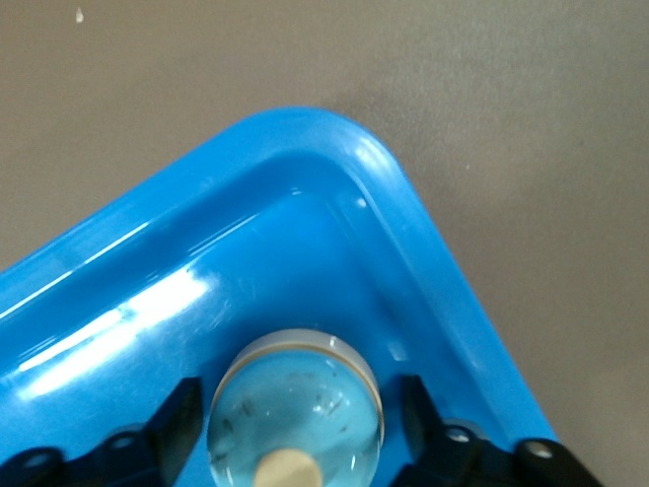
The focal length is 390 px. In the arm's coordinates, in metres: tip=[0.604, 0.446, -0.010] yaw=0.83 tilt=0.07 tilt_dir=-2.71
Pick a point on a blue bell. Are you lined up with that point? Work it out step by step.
Blue bell: at (297, 407)
Going straight down, the gripper lands at: (300, 388)
Offset right in the image ≈ 0.004 m
Offset up in the image ≈ 0.015 m, after correcting for the viewing angle (in raw pixels, the point is below the landing spot)
Image right, in the arm's axes = (cos(yaw), sin(yaw)) = (cos(0.83), sin(0.83)) = (0.675, 0.738)
Image up, in the arm's axes = (-sin(yaw), cos(yaw)) = (-0.738, 0.675)
Move = offset right × image right + offset up × image up = 0.004 × (0.675, 0.738) + 0.015 × (-0.738, 0.675) = (-0.008, 0.013) m
Target = tip + move = (0.604, 0.446) + (-0.008, 0.013) = (0.596, 0.459) m
Length of the move = √((-0.008)² + 0.013²) = 0.015 m
Lined up (within 0.02 m)? 0.015 < 0.02, so yes
